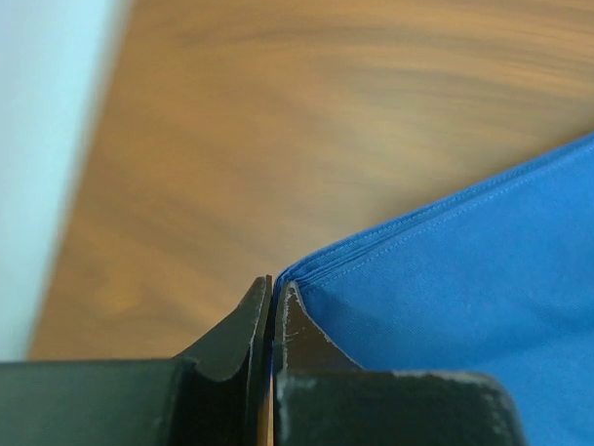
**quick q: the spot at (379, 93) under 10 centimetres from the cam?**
no

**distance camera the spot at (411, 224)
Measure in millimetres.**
Around 215 millimetres.

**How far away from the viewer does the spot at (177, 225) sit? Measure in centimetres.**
28.6 centimetres, roughly.

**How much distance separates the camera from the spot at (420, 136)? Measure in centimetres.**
Depth: 21.8 centimetres.

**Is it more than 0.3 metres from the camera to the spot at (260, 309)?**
no

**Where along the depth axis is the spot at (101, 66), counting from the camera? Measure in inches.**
Roughly 12.2 inches from the viewpoint.

